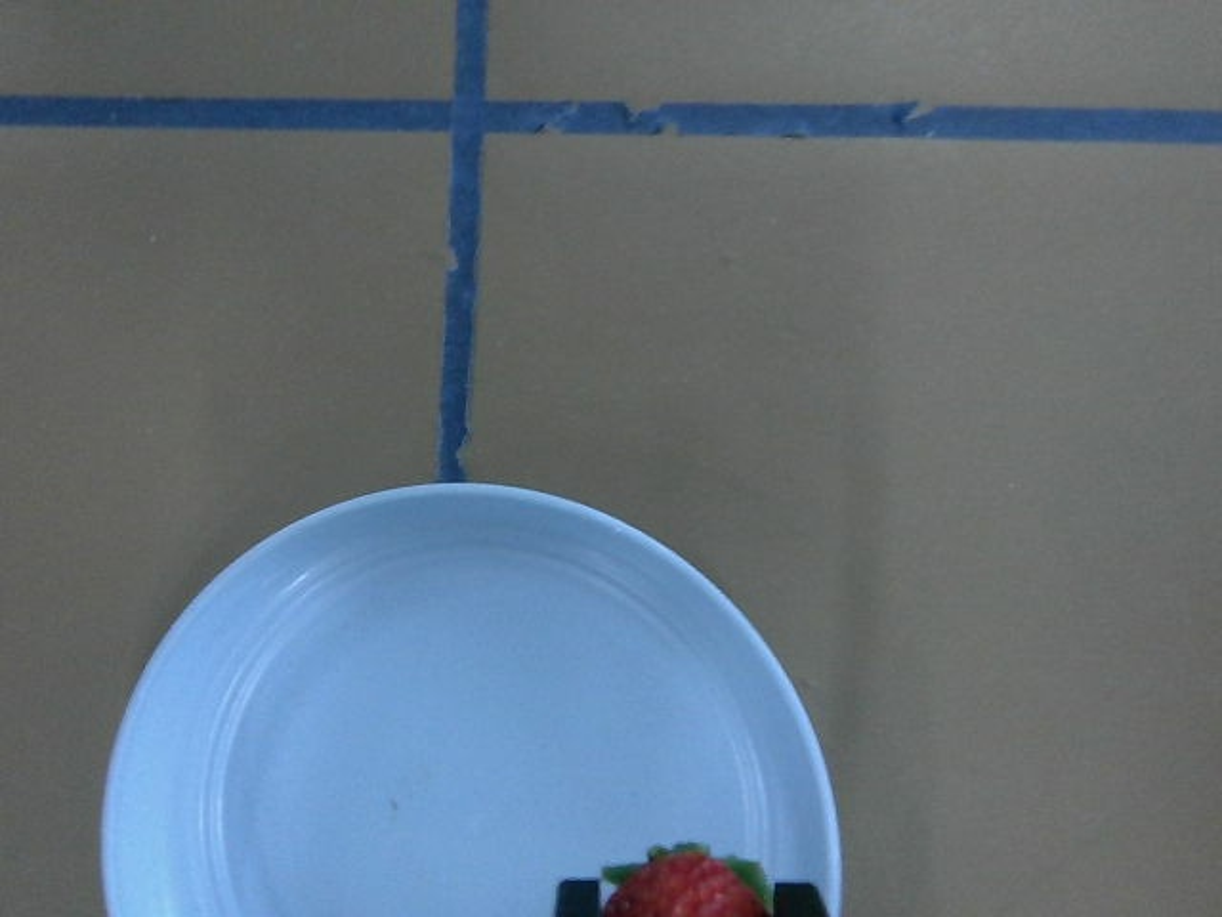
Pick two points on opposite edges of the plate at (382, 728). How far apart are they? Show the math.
Real size ≈ 18.3 cm
Edge pixels: (130, 700), (799, 700)
Size in pixels = 799 − 130 = 669 px
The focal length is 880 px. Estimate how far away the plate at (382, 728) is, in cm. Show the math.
Depth = focal length × real size / size in pixels = 880 × 18.3 / 669 = 24.1 cm
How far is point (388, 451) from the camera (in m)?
0.27
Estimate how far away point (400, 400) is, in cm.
26.9
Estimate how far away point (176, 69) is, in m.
0.28
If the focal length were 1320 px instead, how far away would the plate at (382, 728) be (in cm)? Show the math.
Depth = focal length × real size / size in pixels = 1320 × 18.3 / 669 = 36.1 cm
